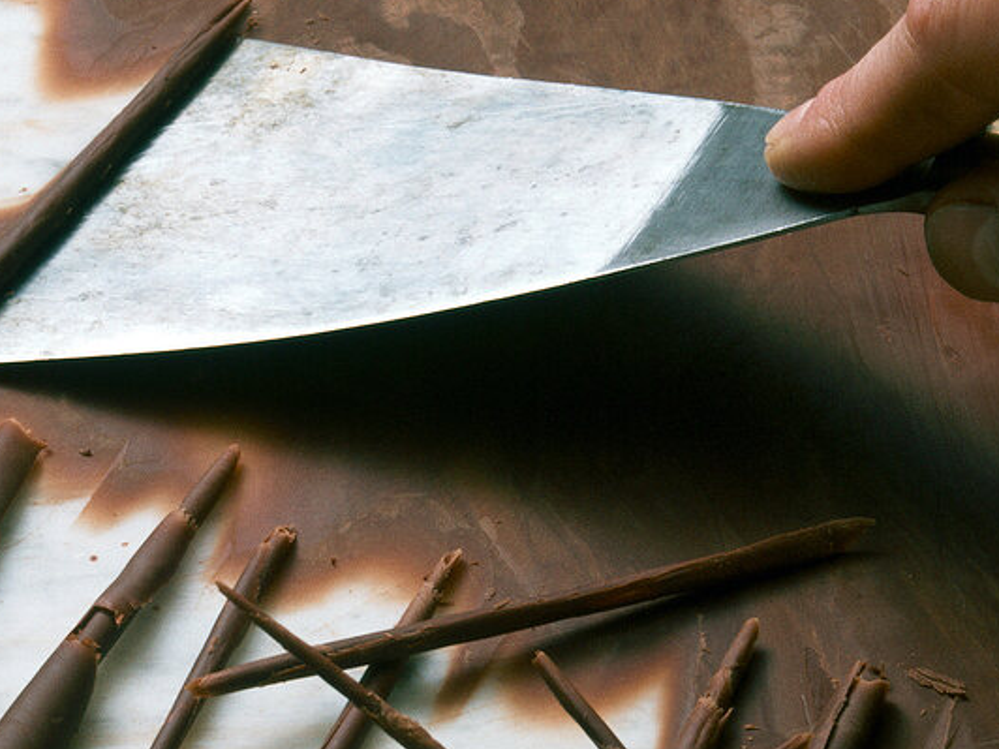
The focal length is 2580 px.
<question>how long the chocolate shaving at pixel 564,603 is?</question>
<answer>Best guess, 9.2 cm.</answer>
